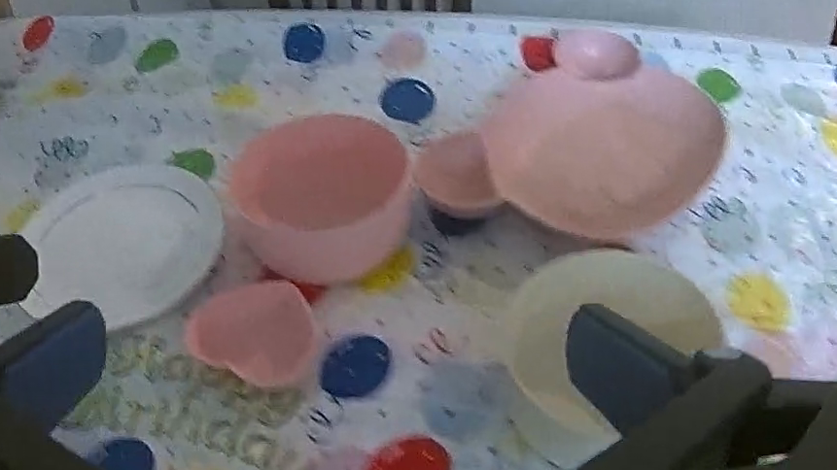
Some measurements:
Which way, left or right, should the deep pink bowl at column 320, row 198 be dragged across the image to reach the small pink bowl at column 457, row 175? right
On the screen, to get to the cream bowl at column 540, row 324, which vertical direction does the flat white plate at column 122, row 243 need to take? down
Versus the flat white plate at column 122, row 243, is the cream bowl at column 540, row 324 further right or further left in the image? right
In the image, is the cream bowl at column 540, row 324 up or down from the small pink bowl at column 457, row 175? down
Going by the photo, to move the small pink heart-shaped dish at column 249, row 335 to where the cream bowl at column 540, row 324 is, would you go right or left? right
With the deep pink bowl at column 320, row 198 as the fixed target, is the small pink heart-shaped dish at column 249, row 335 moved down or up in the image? up
